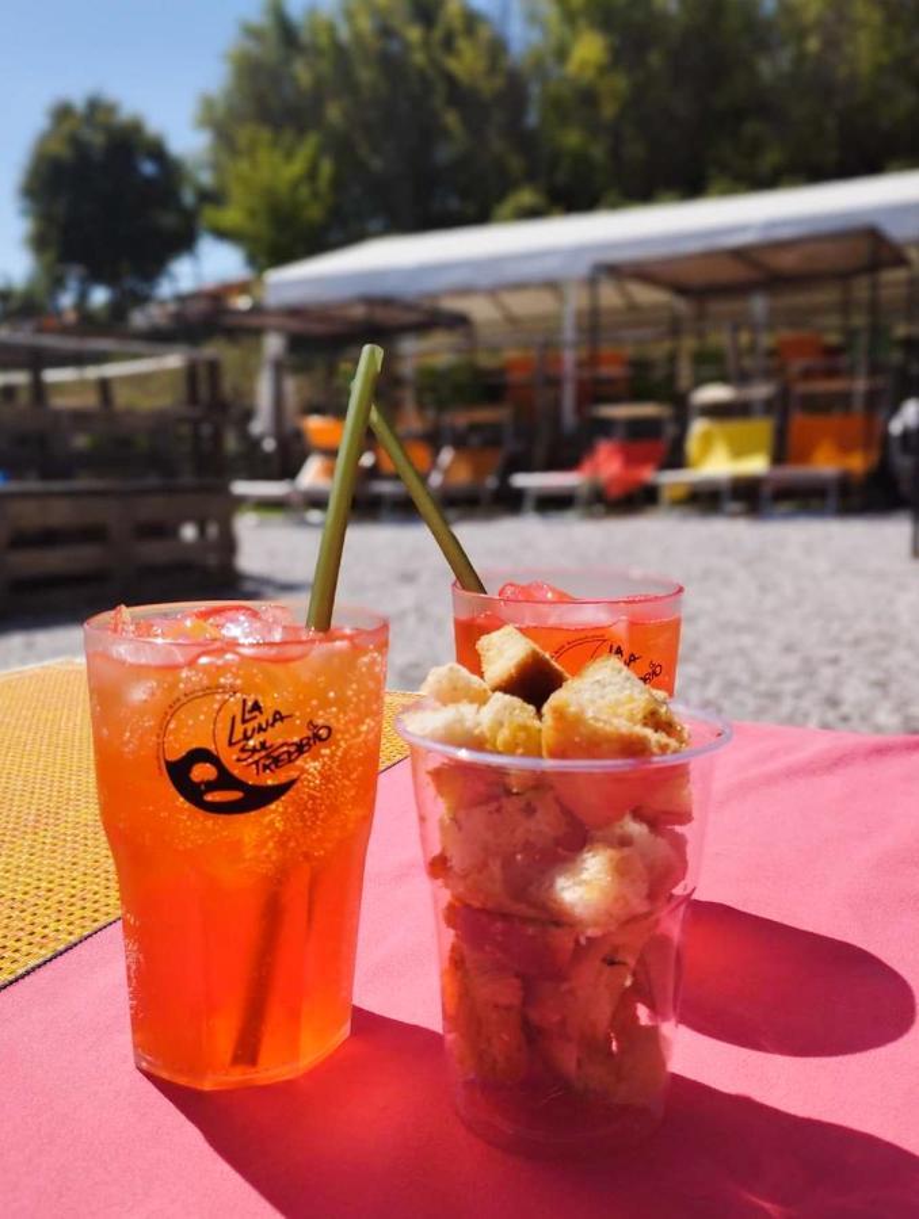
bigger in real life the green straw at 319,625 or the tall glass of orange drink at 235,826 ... green straw
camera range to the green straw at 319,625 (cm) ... 47.6
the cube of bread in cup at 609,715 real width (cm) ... 3.5
